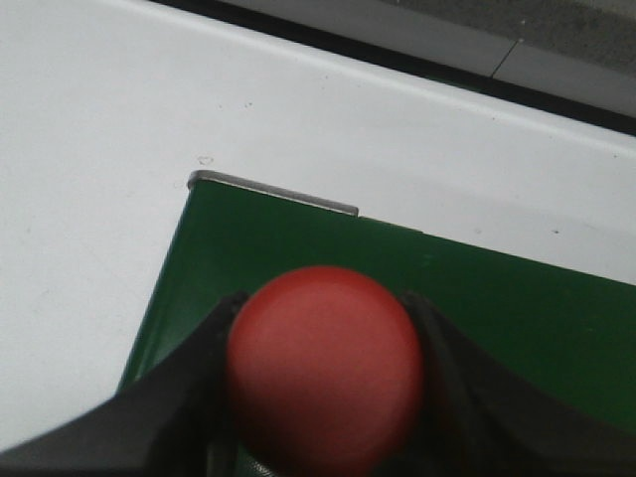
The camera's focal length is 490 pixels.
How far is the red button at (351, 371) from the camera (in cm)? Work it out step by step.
Real size ≈ 3.8 cm
Endpoints: (227, 371), (422, 371)
Size in the image = 422 - 227 = 195 px
Distance from the camera = focal length * real size / size in the image = 490 * 3.8 / 195 = 9.5 cm
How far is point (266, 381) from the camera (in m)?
0.091
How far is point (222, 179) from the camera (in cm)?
22.3
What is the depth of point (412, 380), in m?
0.093
